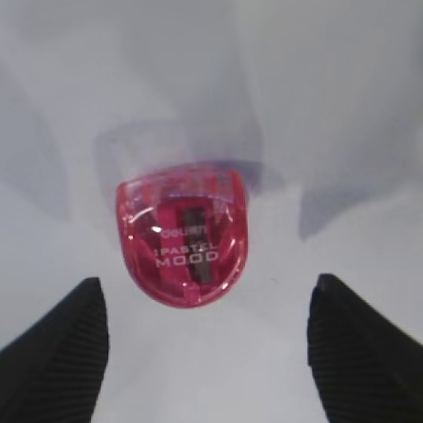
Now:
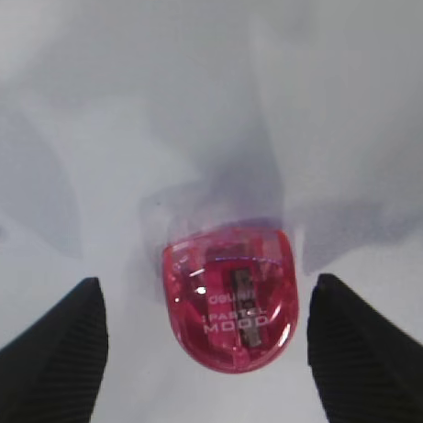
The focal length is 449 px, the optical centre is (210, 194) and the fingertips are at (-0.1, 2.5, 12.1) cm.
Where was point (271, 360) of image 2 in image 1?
[221, 294]
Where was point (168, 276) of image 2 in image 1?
[122, 213]
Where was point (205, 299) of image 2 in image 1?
[159, 234]
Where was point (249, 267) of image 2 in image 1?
[202, 204]
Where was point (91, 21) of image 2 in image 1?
out of view
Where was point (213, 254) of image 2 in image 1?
[167, 191]
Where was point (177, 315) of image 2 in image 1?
[130, 251]
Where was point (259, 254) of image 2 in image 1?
[212, 192]
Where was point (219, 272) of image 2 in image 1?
[173, 209]
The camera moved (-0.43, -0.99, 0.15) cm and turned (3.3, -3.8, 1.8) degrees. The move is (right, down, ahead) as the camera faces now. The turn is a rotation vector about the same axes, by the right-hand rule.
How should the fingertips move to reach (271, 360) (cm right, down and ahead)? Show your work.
Match in image 1: (221, 294)
Lens distortion: small
With the camera's turn undone = (221, 294) rotated by (-3.3, 3.8, -1.8) degrees = (255, 321)
Parallax in y = 321 − 360 = -39 px
Pixels from centre = 321 − 194 = 127 px
Depth = (focal length × move down − pixels from centre × move ahead) ÷ parallax = (449 × (-0.99) − 127 × 0.15) ÷ (-39) = (-444.51 − 19.05) ÷ (-39) = -463.56 ÷ (-39) = 11.9 cm
Right of the camera = (x − centre x) × depth ÷ focal length = (271 − 210) × 11.9 ÷ 449 = 1.6 cm
Down from the camera = (y − centre y) × depth ÷ focal length = (360 − 194) × 11.9 ÷ 449 = 4.4 cm
Offset = (right, down, depth) − fingertips = (1.6, 4.4, 11.9) − (-0.1, 2.5, 12.1) = (1.7, 1.9, -0.2) cm
Between the fingers? maybe
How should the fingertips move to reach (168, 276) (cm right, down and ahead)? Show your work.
Match in image 1: (122, 213)
Lens distortion: small
With the camera's turn undone = (122, 213) rotated by (-3.3, 3.8, -1.8) degrees = (153, 241)
Parallax in y = 241 − 276 = -35 px
Pixels from centre = 241 − 194 = 47 px
Depth = (focal length × move down − pixels from centre × move ahead) ÷ parallax = (449 × (-0.99) − 47 × 0.15) ÷ (-35) = (-444.51 − 7.05) ÷ (-35) = -451.56 ÷ (-35) = 12.9 cm
Right of the camera = (x − centre x) × depth ÷ focal length = (168 − 210) × 12.9 ÷ 449 = -1.2 cm
Down from the camera = (y − centre y) × depth ÷ focal length = (276 − 194) × 12.9 ÷ 449 = 2.4 cm
Offset = (right, down, depth) − fingertips = (-1.2, 2.4, 12.9) − (-0.1, 2.5, 12.1) = (-1.1, -0.1, 0.8) cm
Between the fingers? maybe
